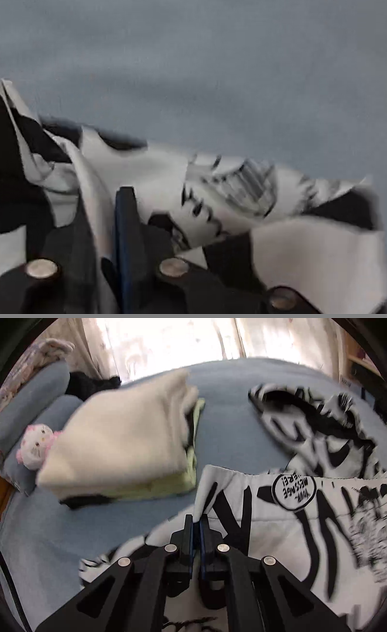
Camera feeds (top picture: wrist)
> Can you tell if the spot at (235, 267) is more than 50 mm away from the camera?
yes
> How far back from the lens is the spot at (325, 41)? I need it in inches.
7.2 in
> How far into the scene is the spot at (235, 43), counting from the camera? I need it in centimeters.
17.1 cm
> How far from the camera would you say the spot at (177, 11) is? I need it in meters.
0.176 m
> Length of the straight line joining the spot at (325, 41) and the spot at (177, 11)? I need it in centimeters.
8.3 cm
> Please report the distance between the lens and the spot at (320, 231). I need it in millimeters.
122 mm
